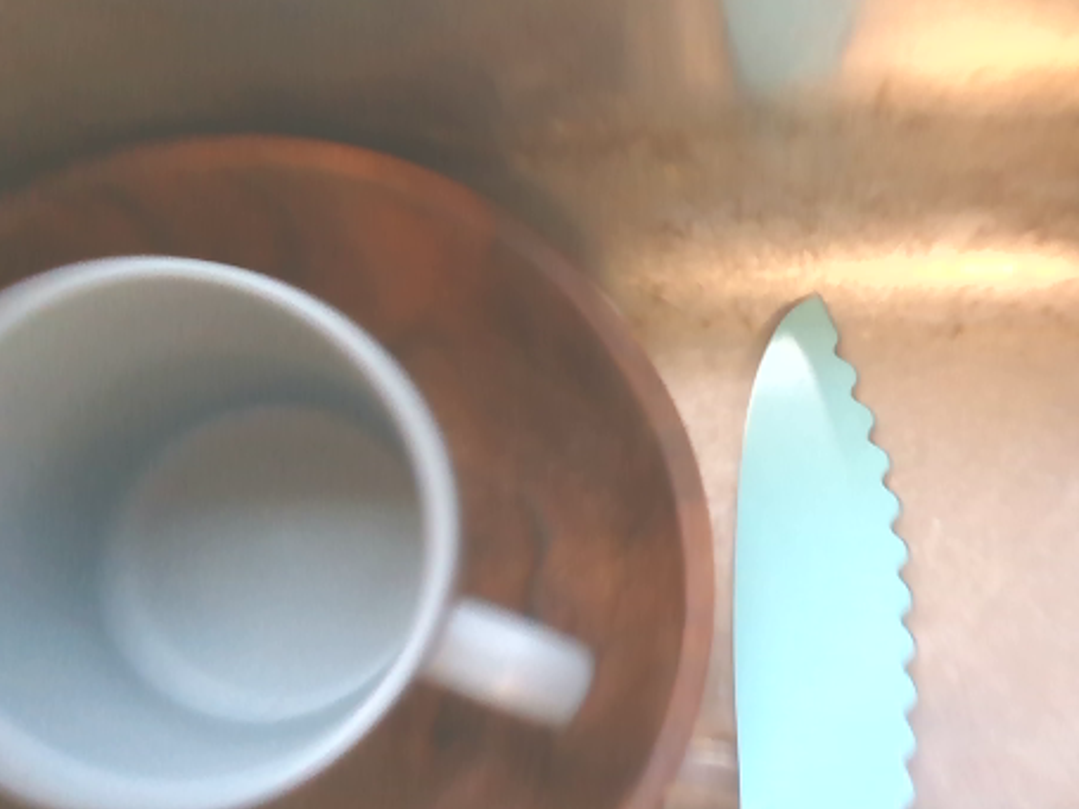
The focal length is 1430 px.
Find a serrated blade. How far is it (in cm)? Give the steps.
Location: (821, 596)
Opposite edges: (736, 629), (904, 629)
Apparent size = 904 - 736 = 168 px
Physical size: about 3.8 cm
Distance from the camera = focal length * physical size / apparent size = 1430 * 3.8 / 168 = 32.3 cm
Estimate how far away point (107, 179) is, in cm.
28.4
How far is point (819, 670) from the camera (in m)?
0.324
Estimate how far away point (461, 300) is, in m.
0.304
